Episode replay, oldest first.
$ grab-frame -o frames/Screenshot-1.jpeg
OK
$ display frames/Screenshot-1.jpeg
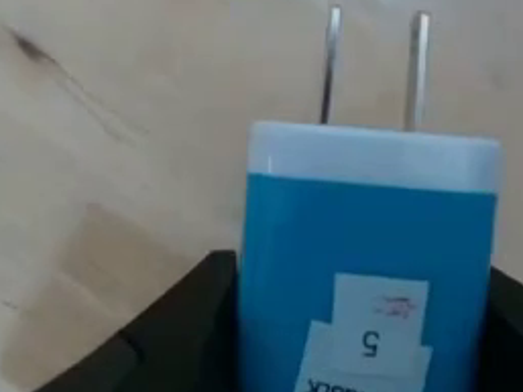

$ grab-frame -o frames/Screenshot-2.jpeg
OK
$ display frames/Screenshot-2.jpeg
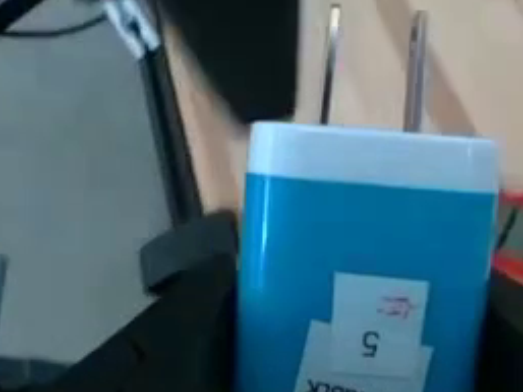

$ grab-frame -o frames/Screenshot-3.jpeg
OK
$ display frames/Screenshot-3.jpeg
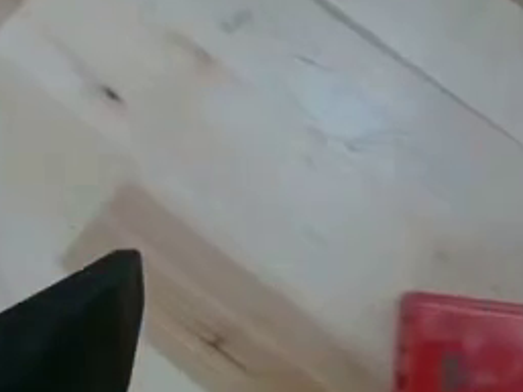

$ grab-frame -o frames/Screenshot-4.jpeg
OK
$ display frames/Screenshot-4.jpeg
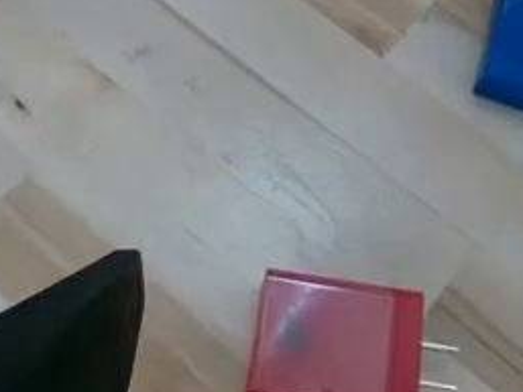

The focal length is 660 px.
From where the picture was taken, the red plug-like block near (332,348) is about 219 millimeters away.
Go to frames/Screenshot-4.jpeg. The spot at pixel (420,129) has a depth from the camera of 281 millimeters.
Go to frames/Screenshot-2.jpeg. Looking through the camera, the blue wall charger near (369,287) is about 80 millimeters away.
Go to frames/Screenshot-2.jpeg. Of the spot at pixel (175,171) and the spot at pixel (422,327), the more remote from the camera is the spot at pixel (175,171).
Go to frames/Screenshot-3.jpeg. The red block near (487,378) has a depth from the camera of 192 millimeters.
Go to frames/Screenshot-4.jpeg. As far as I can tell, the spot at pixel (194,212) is 261 millimeters from the camera.
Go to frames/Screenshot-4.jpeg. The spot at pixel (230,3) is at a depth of 297 millimeters.
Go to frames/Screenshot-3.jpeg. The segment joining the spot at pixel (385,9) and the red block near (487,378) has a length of 134 millimeters.
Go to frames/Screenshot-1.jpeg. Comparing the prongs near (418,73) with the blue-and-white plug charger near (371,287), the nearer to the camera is the blue-and-white plug charger.
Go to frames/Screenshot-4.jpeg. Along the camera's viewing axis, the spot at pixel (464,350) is 249 millimeters out.
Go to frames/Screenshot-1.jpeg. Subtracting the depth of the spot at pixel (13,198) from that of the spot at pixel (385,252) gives -47 millimeters.
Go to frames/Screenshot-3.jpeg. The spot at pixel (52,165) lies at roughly 233 millimeters from the camera.
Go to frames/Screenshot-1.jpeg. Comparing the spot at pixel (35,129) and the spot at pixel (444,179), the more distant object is the spot at pixel (35,129).
